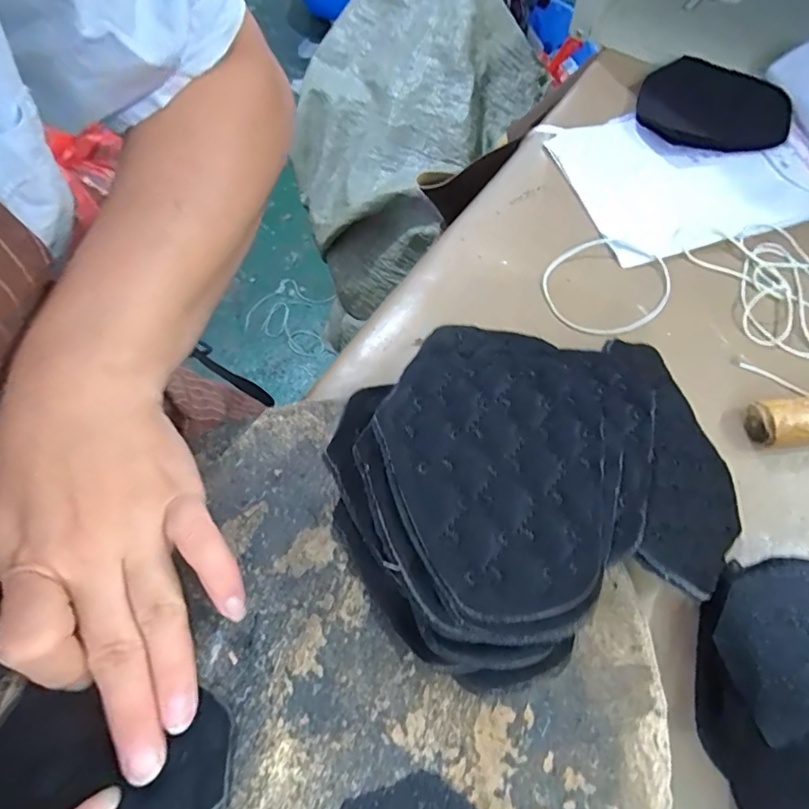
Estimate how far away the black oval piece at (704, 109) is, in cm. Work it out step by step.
Endpoints: (640, 87), (788, 135)
Real span: about 11.8 cm
Span in the image = sqrt((788 - 640)^2 + (135 - 87)^2) = 156 px
Focal length: about 520 px
Distance from the camera = focal length * real span / span in the image = 520 * 11.8 / 156 = 39.3 cm
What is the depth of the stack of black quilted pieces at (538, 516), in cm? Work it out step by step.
Endpoints: (336, 508), (738, 508)
Real span: about 17.7 cm
Span in the image = 738 - 336 = 402 px
Distance from the camera = focal length * real span / span in the image = 520 * 17.7 / 402 = 22.9 cm
